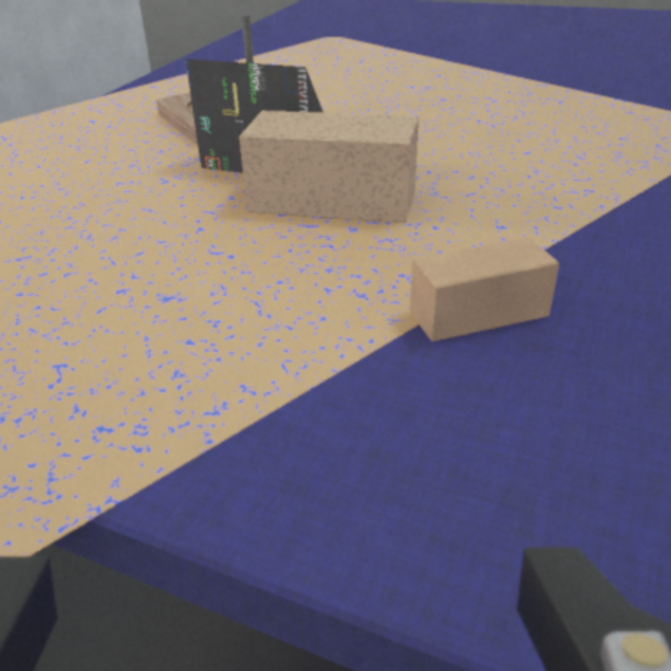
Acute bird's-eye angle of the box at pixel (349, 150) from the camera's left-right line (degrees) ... 12
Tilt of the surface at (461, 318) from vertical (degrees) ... 0
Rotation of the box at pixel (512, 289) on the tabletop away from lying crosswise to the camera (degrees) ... 18
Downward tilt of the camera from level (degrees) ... 36
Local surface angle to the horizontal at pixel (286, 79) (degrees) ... 90
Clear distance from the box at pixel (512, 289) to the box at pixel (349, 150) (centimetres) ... 8.3
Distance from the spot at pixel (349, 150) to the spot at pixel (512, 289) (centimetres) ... 13.0
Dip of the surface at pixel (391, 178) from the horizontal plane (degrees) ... 90
